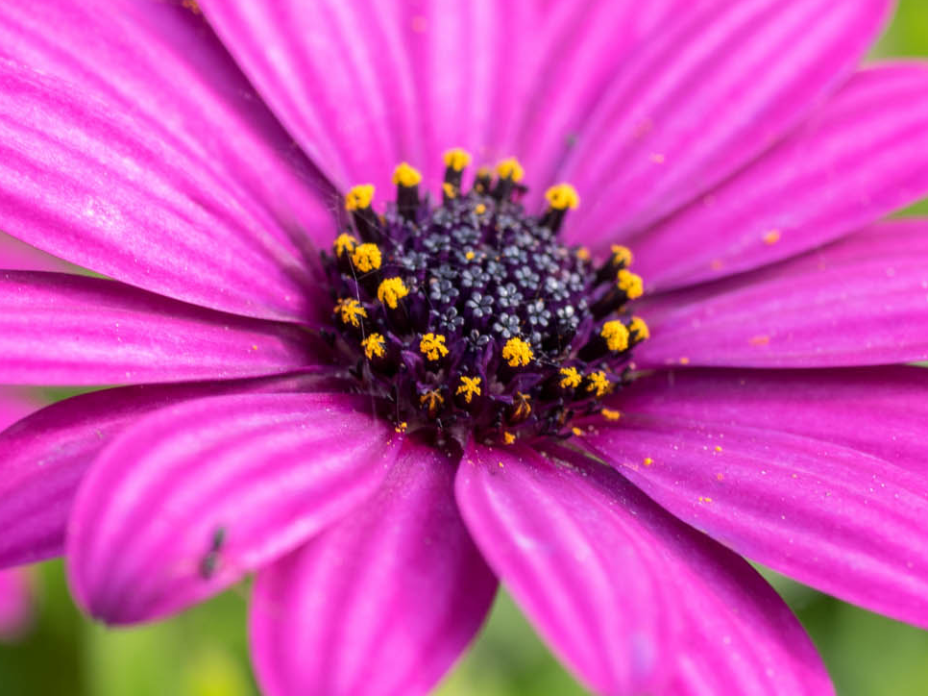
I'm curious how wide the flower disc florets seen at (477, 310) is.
0.5 in
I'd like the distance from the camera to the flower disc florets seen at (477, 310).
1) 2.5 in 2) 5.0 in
2) 5.0 in
